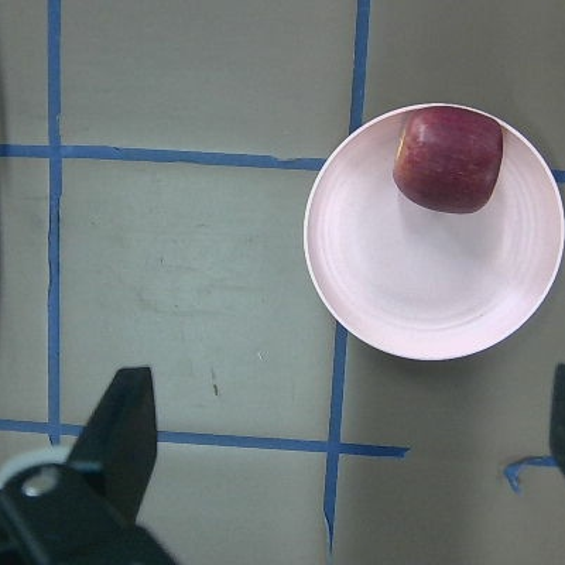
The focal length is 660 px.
Along the tool axis, the apple @ (448, 163) sits beyond the tool tip by 30 centimetres.
The sideways correction needed to align the end effector with the apple @ (448, 163) is 8 centimetres right.
In my own camera frame, to point at the apple @ (448, 163) I have to go up.
